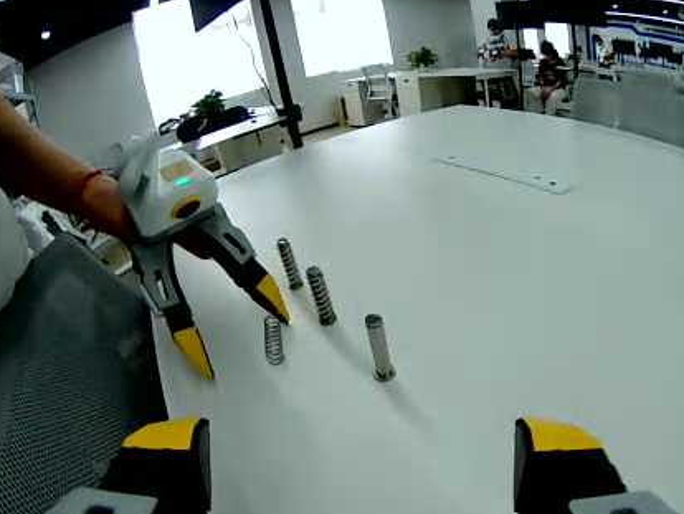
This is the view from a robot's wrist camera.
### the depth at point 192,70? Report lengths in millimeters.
Looks like 3812 mm.

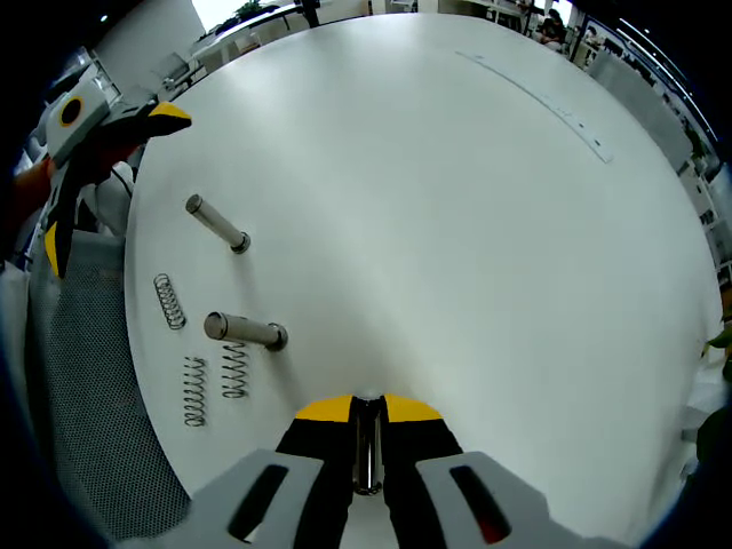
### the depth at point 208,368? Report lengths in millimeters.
Looks like 136 mm.

